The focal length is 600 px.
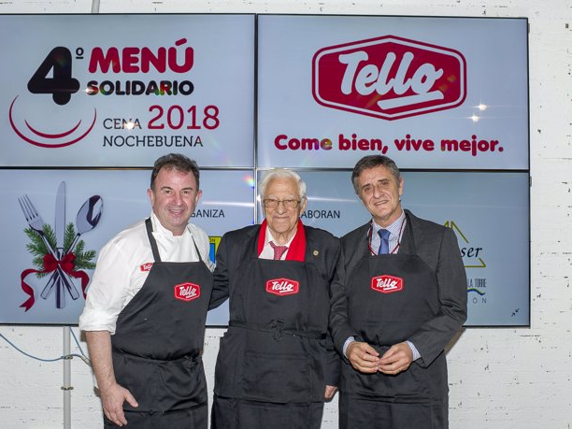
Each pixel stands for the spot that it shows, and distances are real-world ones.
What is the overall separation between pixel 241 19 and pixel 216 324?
1815 mm

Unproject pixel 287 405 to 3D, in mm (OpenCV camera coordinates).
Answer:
(5, 755, 2360)

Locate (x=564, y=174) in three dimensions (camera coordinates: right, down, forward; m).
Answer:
(1.69, -0.24, 3.66)

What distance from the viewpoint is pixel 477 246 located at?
354 cm

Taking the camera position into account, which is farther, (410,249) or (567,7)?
(567,7)

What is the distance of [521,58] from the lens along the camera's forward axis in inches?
141

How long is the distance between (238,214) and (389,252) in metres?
1.24

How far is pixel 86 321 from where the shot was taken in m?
2.18

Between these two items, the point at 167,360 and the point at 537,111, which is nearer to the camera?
the point at 167,360

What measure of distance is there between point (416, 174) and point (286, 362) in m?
1.63

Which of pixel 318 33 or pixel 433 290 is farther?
pixel 318 33

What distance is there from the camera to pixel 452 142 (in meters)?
3.55

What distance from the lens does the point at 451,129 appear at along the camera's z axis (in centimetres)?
355

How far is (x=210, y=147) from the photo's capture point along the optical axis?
138 inches

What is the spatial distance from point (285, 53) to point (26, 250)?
191 cm

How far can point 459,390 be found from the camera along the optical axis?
3647 millimetres

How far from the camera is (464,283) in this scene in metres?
2.42

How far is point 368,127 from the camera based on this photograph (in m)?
3.54

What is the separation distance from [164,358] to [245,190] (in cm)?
143

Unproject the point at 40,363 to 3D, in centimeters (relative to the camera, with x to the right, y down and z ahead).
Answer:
(-149, 90, 358)

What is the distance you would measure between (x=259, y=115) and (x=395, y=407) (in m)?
1.86
